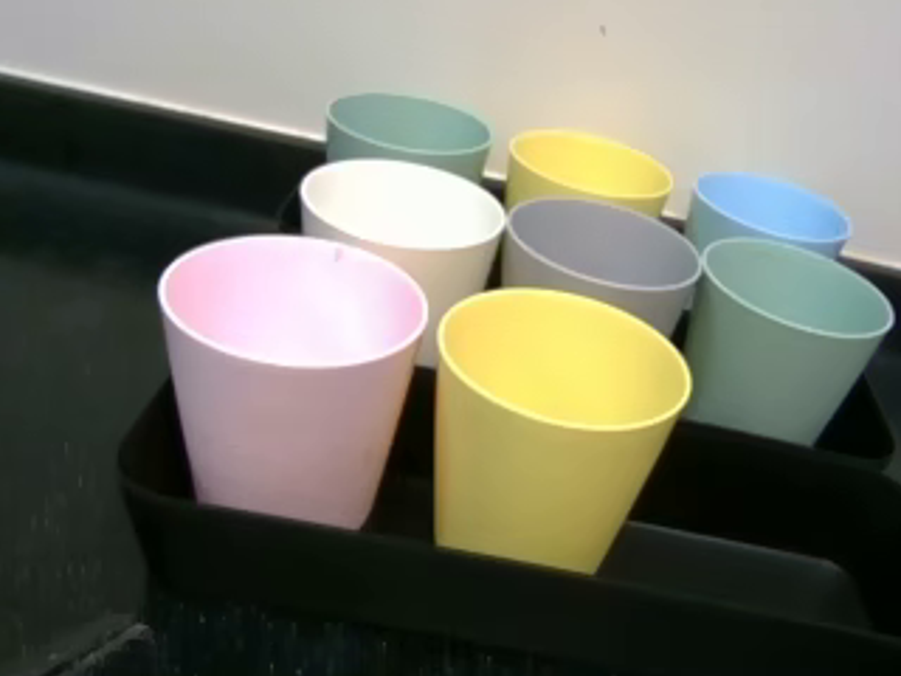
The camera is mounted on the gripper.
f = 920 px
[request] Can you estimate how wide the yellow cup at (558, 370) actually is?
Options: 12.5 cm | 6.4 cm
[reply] 6.4 cm
